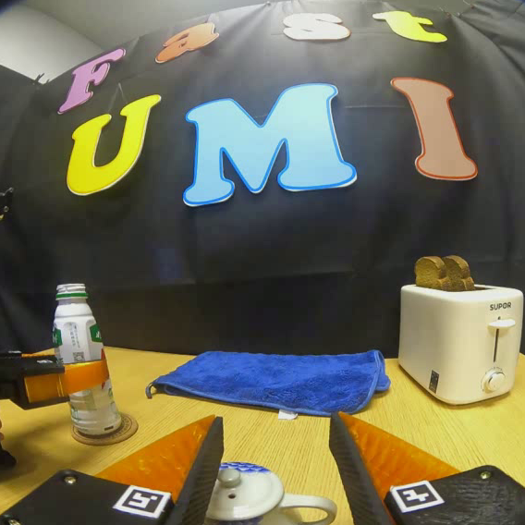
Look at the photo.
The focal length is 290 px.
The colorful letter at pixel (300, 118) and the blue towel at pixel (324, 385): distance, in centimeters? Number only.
59.4
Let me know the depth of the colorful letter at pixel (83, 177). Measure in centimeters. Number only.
64.8
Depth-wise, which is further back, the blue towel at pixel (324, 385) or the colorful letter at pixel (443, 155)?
colorful letter
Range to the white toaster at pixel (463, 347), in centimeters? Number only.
28.5
